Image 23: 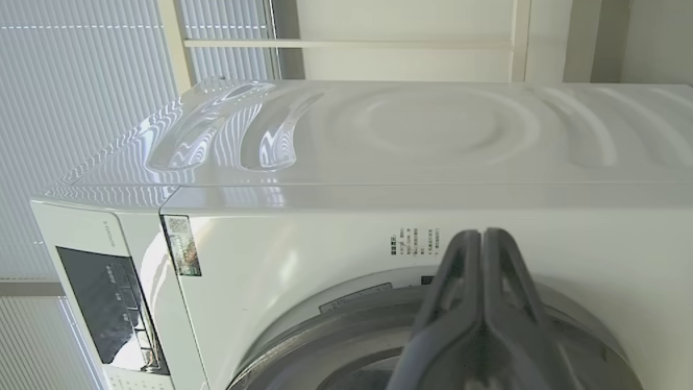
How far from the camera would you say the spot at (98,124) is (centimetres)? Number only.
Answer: 145.5
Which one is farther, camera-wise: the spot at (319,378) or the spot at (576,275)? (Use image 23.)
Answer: spot at (319,378)
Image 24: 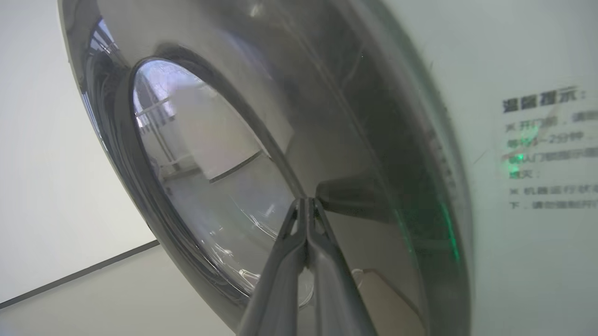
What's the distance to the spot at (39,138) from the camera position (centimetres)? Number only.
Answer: 92.2
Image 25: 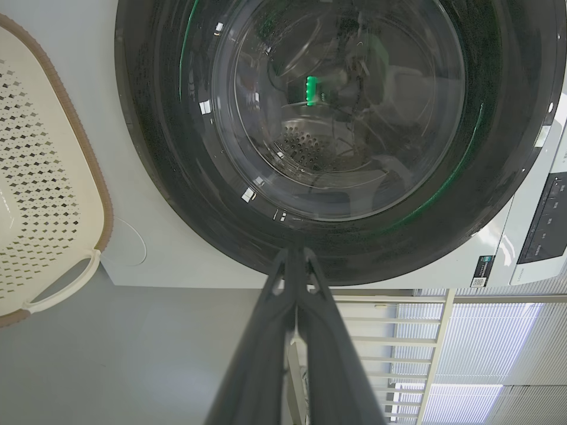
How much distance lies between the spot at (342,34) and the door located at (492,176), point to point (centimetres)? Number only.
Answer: 22.2
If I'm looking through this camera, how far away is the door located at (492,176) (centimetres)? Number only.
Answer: 28.8
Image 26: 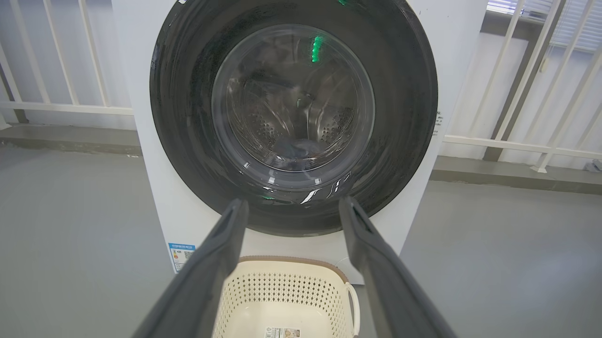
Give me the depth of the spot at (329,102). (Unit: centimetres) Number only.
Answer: 40.8
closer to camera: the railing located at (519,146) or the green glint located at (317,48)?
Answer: green glint
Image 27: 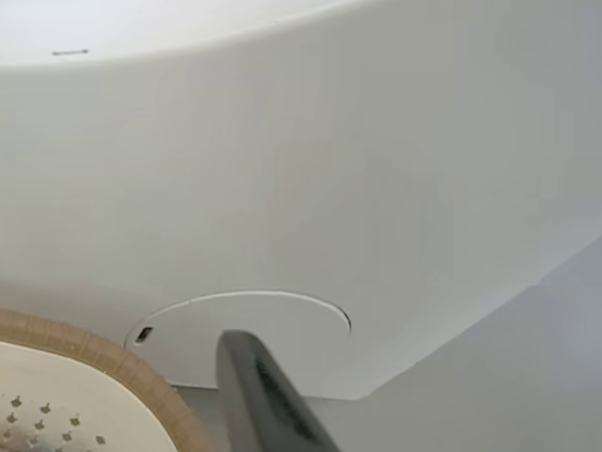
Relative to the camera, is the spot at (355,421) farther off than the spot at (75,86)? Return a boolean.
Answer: True
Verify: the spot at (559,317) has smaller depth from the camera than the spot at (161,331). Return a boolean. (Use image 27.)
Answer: False
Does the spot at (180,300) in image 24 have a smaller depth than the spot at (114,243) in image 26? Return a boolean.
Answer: False
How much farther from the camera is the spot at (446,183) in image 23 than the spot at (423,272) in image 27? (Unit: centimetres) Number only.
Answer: 18.6
